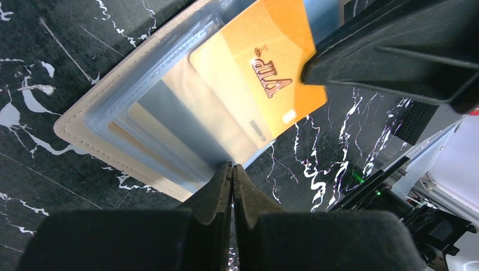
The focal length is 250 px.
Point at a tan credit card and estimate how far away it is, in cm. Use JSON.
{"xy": [248, 61], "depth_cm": 11.4}
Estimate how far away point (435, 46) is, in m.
0.12
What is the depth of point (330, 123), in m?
0.23
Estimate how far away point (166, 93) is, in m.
0.10
